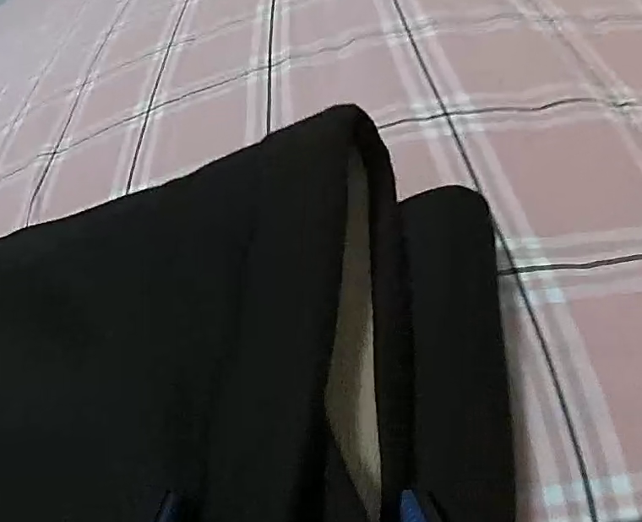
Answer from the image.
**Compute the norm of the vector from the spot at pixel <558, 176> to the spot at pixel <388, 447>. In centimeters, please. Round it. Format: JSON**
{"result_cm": 11}

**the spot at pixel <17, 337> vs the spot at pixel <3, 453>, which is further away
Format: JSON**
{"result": "spot at pixel <17, 337>"}

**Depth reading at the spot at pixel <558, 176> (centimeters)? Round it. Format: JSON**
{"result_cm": 17}

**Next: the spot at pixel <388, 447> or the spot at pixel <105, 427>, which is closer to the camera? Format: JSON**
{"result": "spot at pixel <388, 447>"}

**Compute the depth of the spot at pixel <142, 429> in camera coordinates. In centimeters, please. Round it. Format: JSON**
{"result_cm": 14}

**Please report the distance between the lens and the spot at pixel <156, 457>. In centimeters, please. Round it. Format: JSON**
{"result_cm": 13}

